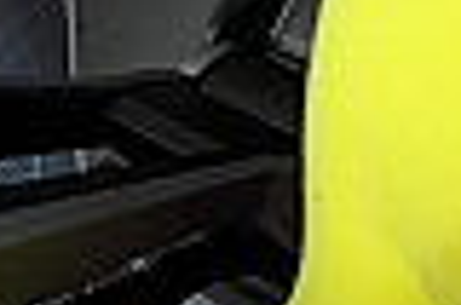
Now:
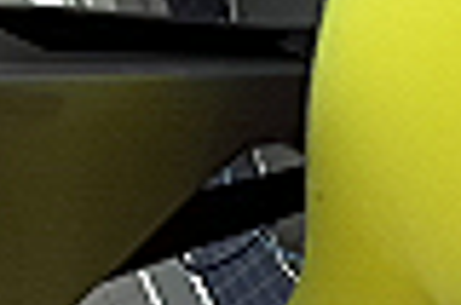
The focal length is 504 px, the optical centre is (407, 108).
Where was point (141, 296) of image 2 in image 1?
out of view
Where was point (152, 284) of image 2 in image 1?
out of view
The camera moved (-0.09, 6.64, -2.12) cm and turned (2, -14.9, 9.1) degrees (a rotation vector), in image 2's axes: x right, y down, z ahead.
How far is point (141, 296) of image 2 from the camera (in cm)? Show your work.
Match in image 1: out of view, so can't triangulate
Estimated depth ≈ 101.4 cm
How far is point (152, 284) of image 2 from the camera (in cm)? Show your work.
Match in image 1: out of view, so can't triangulate
Estimated depth ≈ 104.6 cm
